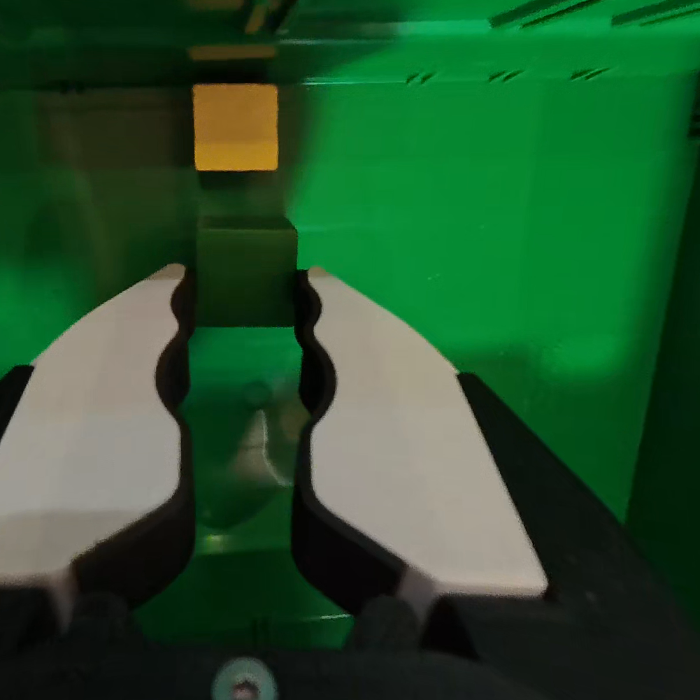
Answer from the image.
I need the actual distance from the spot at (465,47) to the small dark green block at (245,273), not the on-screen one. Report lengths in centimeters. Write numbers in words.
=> seven centimetres
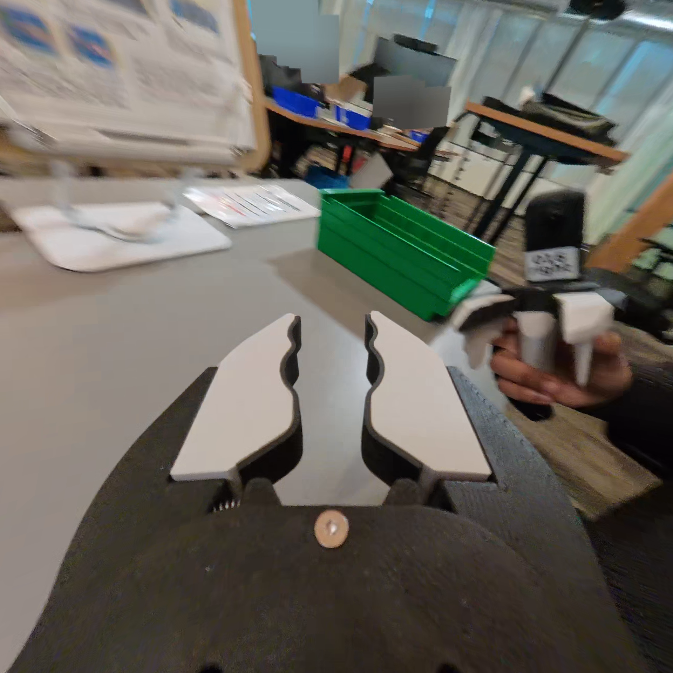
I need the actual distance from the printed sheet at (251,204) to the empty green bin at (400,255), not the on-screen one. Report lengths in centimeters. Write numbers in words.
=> thirty-nine centimetres
